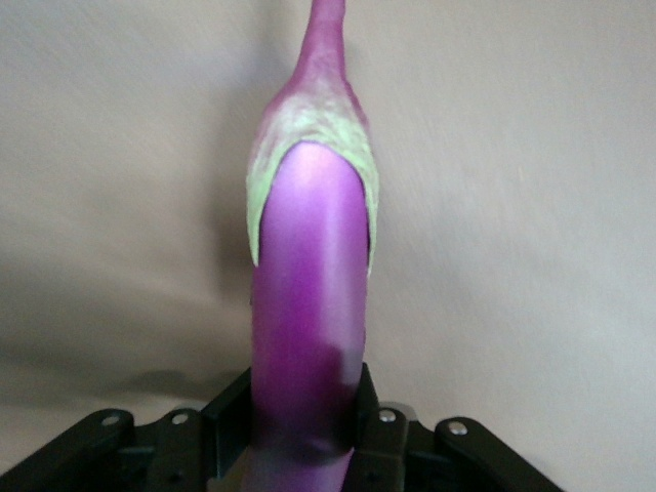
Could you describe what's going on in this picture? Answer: A long, glossy purple eggplant with a green and purple cap sits between two black gripper jaws with silver screws. Behind it is a plain, pale beige-grey surface with soft shadows on the left.
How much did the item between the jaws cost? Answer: I can't tell its price from the photo.
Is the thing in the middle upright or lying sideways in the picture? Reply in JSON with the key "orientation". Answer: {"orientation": "upright"}
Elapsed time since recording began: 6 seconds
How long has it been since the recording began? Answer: 6 seconds
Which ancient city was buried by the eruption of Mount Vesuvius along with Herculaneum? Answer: Pompeii
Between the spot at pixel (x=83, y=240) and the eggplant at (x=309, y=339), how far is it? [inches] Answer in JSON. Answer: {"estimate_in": 3.1}
